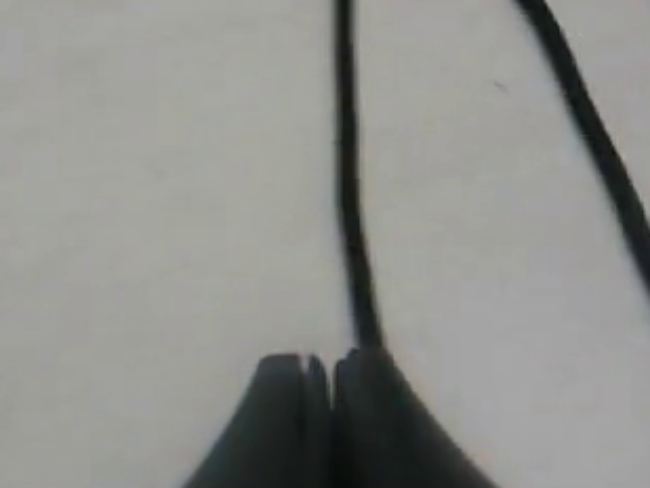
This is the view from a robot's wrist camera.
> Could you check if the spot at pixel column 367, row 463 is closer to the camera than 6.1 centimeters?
nope
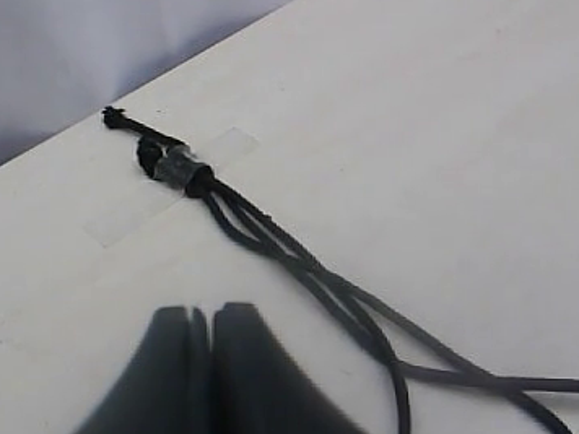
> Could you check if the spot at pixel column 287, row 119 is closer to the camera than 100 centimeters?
yep
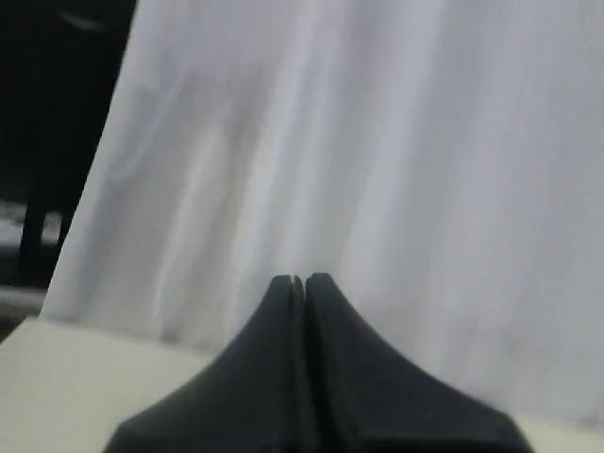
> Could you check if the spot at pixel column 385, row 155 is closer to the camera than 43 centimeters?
nope
